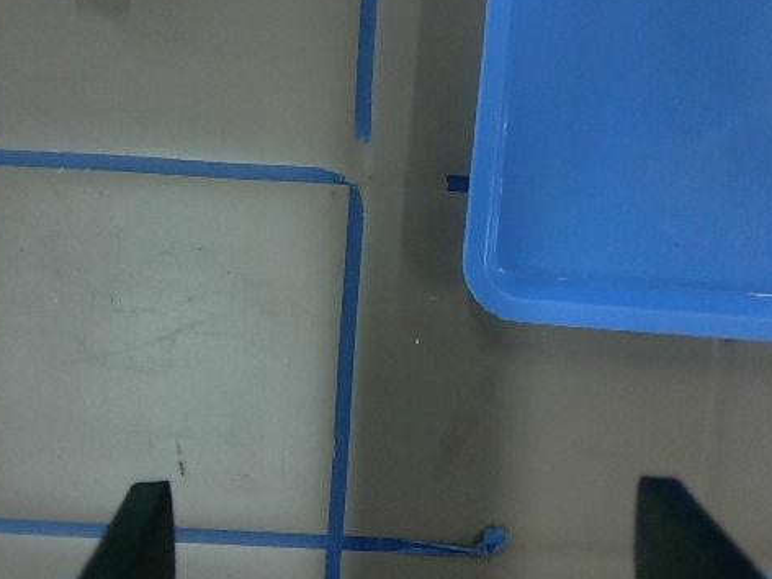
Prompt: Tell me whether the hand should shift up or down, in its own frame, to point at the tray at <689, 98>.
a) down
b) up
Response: b)

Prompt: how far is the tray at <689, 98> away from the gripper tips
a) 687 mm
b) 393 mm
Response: b)

